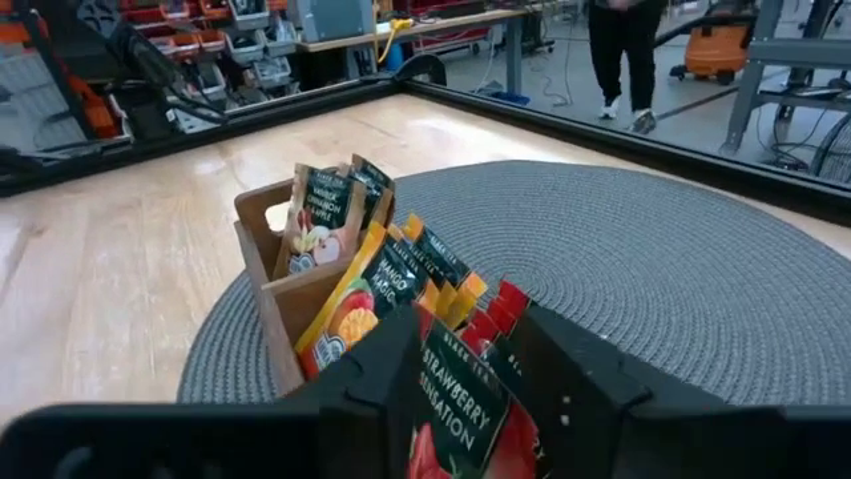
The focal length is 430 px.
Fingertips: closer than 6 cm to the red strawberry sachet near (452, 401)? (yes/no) yes
